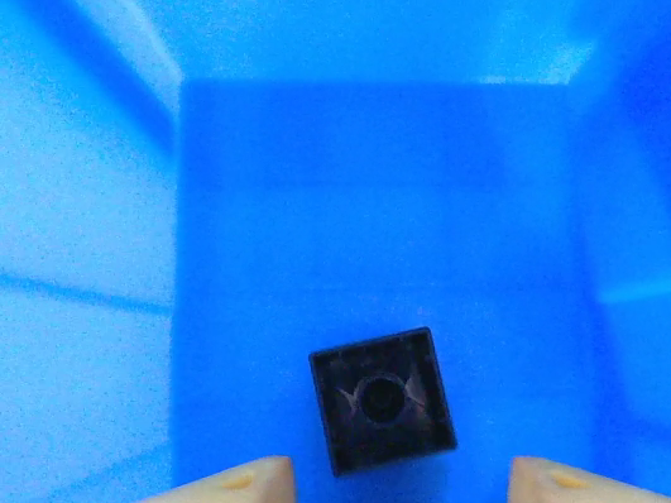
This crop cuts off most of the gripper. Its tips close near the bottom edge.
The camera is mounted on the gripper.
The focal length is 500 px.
[request] Could you work out how far sideways the hand needs to shift to line up with the black lego at pixel (382, 398)?
[reply] left 0.5 centimetres
[request] If the hand keeps moving straight where it points, how far until the fingertips are level with the black lego at pixel (382, 398)?
A) 1.8 centimetres
B) 3.9 centimetres
[reply] B) 3.9 centimetres
